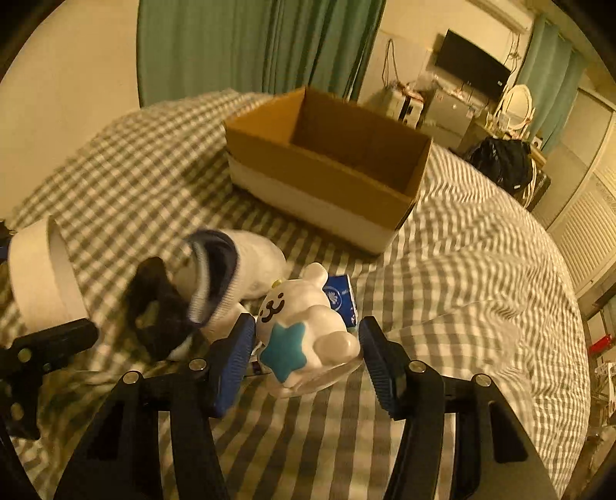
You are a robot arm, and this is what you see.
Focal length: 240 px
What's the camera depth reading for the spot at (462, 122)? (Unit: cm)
140.5cm.
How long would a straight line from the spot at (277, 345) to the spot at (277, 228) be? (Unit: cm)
20.3cm.
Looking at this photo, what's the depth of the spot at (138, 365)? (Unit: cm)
14.4cm.
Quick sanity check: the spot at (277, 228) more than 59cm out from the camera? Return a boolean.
False
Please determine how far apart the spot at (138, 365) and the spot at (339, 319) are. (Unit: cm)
17.2cm.
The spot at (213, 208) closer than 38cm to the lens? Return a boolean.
True
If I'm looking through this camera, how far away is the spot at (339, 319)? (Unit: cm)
9.9cm.
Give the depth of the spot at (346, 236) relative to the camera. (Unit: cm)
26.8cm.
